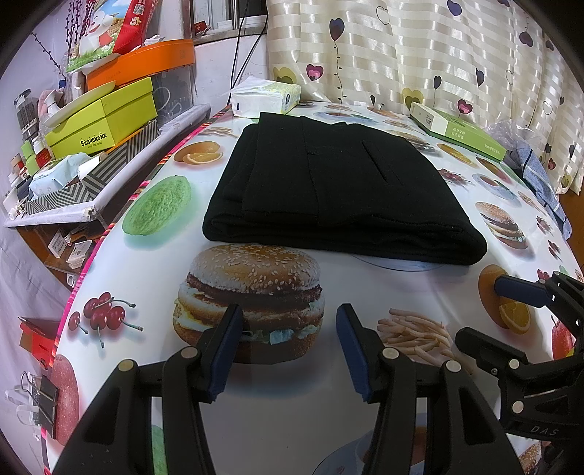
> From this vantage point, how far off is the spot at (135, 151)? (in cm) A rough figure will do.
About 30 cm from the camera.
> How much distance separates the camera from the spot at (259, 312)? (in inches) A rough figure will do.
The depth is 5 in.
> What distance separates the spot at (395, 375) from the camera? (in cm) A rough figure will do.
About 6 cm from the camera.
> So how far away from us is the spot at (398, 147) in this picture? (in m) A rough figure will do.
That's 0.22 m.
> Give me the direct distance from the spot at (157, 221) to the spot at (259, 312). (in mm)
Around 127 mm, point to point.
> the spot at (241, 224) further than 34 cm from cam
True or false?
false
